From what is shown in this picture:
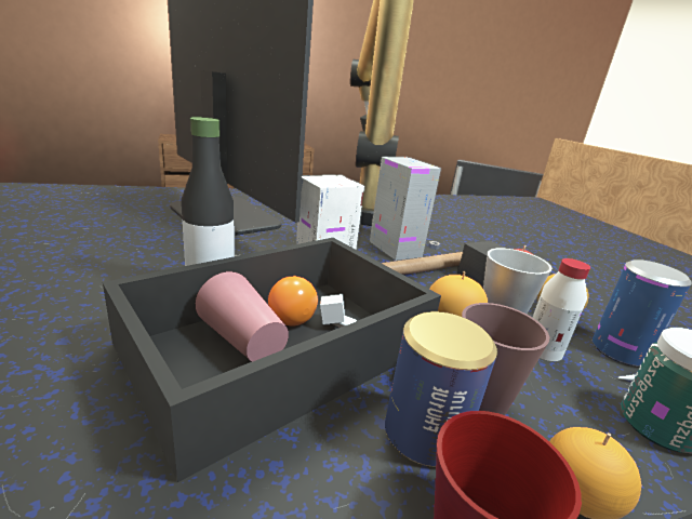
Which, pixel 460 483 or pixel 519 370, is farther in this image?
pixel 519 370

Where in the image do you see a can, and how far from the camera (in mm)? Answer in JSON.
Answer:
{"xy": [436, 381], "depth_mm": 287}

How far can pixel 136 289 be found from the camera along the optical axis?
40.4 cm

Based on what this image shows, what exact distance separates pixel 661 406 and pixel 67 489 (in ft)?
1.637

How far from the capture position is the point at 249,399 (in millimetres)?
304

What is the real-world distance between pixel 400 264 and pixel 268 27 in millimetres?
410

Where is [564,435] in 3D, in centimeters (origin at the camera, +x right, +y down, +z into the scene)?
(17.3, 13.9, 30.6)

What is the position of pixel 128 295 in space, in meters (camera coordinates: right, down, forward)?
(-0.226, 0.038, 0.401)

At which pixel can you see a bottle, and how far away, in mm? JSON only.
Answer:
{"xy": [562, 306], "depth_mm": 451}

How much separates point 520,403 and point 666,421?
4.86 inches

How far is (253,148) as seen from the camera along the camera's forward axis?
26.33 inches

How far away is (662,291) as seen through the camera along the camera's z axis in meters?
0.444

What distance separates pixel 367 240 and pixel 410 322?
483 millimetres

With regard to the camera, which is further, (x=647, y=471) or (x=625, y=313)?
(x=625, y=313)

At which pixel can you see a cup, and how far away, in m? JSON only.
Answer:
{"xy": [514, 281], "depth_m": 0.510}

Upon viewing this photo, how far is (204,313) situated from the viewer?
426mm

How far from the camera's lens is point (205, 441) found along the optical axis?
0.291 meters

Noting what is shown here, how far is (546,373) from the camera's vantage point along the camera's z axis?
45.6 centimetres

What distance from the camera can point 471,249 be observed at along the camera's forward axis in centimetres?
64.0

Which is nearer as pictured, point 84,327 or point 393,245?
point 84,327
